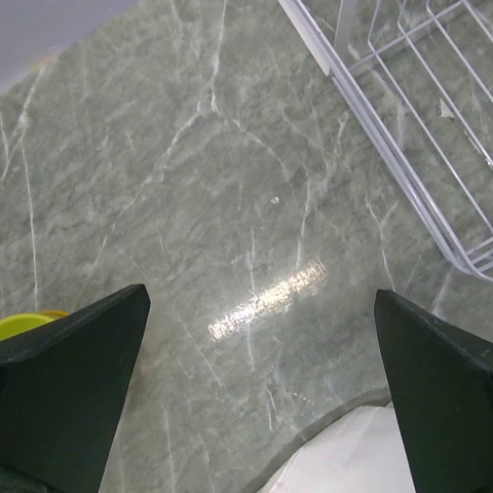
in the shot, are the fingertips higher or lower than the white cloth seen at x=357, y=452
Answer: higher
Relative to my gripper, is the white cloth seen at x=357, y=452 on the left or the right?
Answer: right
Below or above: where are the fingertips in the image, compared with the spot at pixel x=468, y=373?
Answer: above
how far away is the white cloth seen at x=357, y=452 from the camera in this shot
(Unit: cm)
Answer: 31.5
